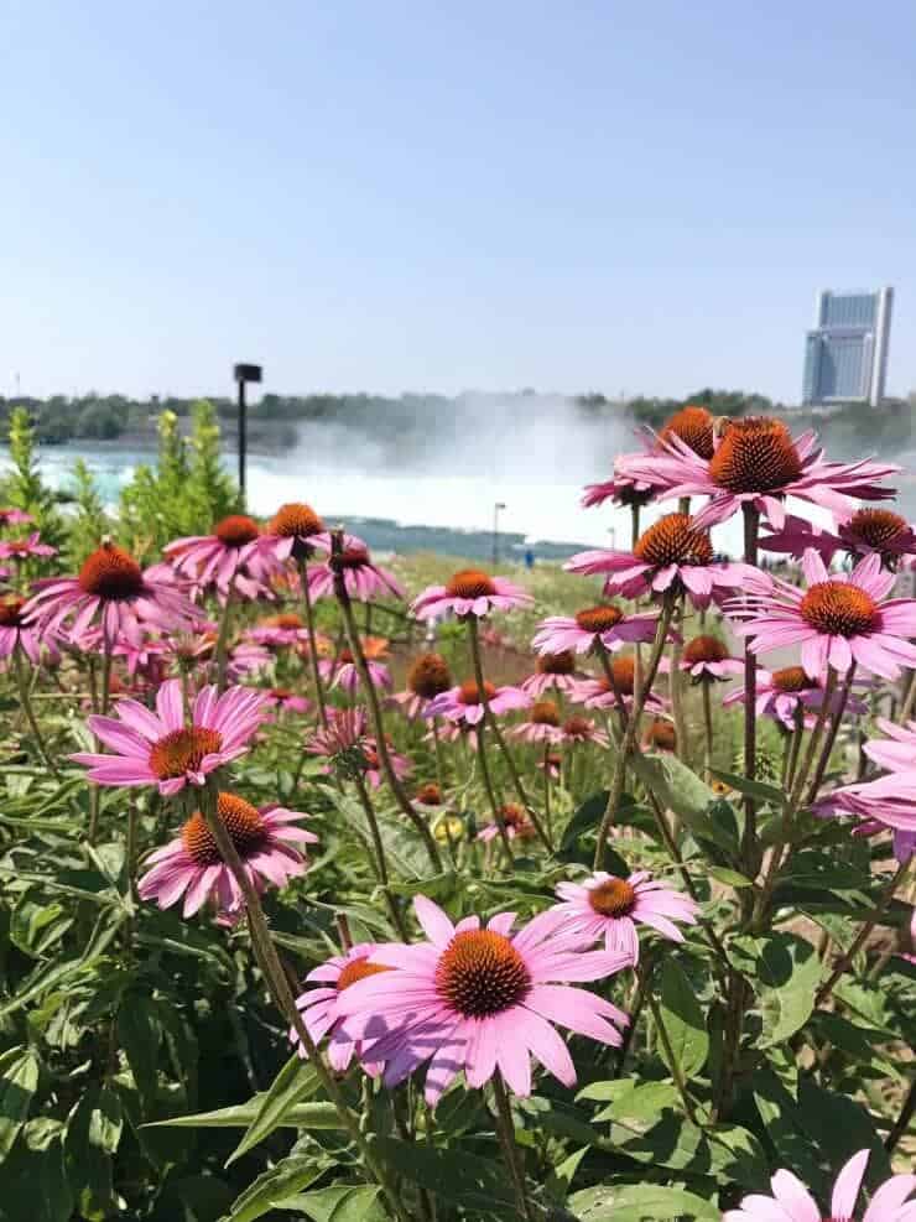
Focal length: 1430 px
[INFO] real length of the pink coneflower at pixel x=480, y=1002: 106 millimeters
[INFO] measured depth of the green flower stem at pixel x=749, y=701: 683 millimeters
